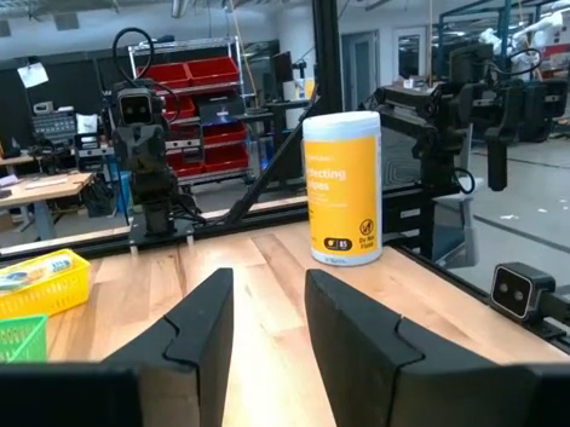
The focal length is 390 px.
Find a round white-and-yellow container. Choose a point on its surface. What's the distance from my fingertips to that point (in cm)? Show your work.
Where the fingertips would meet: at (271, 289), depth ≈ 11.0 cm
Round white-and-yellow container: at (343, 188), depth ≈ 52.9 cm
Ahead = object depth - fingertip depth = 52.9 - 11.0 = 41.9 cm
Right of the fingertips ≈ 13.5 cm
Down from the fingertips ≈ -6.4 cm
Distance = √(ahead² + right² + down²) = √(41.9² + 13.5² + (-6.4)²) = 44.5 cm
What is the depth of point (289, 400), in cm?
33.7
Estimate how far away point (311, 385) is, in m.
0.351
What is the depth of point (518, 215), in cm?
285.1
